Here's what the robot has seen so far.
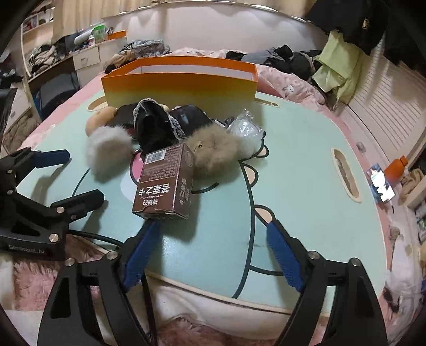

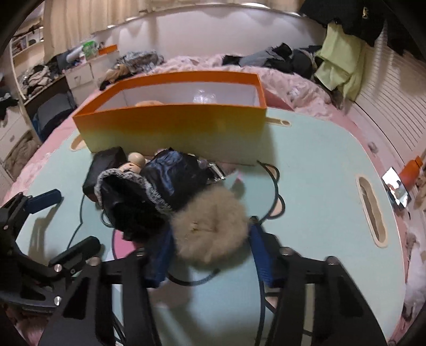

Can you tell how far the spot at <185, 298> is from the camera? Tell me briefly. About 8.9 cm from the camera.
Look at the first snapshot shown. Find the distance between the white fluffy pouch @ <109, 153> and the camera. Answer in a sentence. The depth is 14.9 cm.
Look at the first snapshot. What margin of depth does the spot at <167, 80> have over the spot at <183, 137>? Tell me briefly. Roughly 3.6 cm.
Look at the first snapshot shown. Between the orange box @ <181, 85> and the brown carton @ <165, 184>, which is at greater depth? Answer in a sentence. The farther one is the orange box.
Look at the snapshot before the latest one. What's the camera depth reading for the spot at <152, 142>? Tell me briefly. Around 14.2 cm.
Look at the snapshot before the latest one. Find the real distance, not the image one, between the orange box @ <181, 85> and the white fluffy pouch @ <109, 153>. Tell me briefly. Roughly 12.3 cm.
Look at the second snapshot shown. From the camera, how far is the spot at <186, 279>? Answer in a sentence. The spot at <186, 279> sits about 9.8 cm away.
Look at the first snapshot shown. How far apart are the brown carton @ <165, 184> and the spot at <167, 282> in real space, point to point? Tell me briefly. ~7.2 cm
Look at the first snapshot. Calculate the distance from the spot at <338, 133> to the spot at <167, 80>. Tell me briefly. roughly 32.3 cm
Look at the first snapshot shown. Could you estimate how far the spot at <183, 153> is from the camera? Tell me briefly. 12.6 cm, roughly.
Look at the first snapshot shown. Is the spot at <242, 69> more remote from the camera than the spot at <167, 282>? yes
